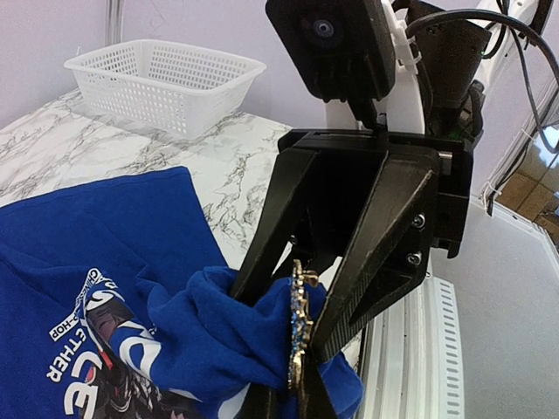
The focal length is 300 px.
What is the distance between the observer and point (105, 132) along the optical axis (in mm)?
436

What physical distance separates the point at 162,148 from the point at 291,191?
384 mm

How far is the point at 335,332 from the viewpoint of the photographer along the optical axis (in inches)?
3.39

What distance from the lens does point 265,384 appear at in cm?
7.3

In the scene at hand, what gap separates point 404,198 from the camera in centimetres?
9.8

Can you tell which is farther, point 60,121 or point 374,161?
point 60,121

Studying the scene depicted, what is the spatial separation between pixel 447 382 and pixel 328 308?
284 millimetres

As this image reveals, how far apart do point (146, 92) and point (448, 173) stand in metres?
0.44

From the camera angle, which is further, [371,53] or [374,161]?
[374,161]

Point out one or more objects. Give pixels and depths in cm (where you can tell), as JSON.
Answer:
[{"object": "white mesh basket", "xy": [166, 92]}, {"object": "brooch", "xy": [299, 325], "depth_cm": 7.4}]

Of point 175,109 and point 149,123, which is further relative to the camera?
point 149,123

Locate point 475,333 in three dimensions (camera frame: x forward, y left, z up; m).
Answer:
(0.313, -0.253, -0.156)

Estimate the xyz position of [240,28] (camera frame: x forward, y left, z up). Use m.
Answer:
(0.537, 0.094, 0.398)

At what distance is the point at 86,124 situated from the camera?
1.450 feet

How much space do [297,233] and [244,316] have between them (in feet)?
0.25

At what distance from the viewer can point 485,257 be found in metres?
0.44

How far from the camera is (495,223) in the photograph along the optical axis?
0.54 m

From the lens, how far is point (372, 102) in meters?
0.12
